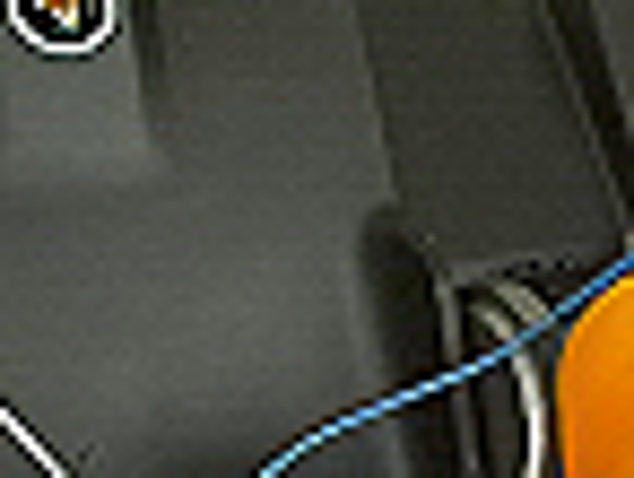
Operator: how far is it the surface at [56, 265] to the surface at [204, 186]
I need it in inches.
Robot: Best guess: 3.2 in.
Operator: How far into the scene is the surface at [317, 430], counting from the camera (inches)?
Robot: Approximately 16.5 in.
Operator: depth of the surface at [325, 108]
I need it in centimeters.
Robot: Its depth is about 47.6 cm.
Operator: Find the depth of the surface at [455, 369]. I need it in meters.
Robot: 0.396 m or so.
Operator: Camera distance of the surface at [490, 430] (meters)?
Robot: About 0.391 m.
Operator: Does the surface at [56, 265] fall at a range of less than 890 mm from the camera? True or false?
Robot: true
